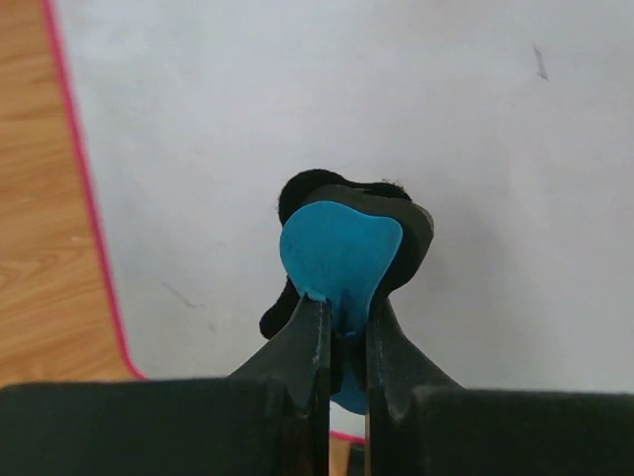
### Is the whiteboard at pixel 563,194 nearer the camera than the small blue-and-black eraser at pixel 342,250, or is it the reverse? Tell me briefly.
The small blue-and-black eraser.

### Is the spot at pixel 302,358 nearer the camera than the spot at pixel 481,417, or is it the reverse? Tell me briefly.
The spot at pixel 481,417.

### Is the spot at pixel 144,177 nearer the camera than the spot at pixel 616,219, or is it the reverse? Tell me briefly.
The spot at pixel 616,219.

### Is the spot at pixel 470,211 nearer the camera than the spot at pixel 65,348, or is it the reverse? Tell me briefly.
The spot at pixel 470,211.

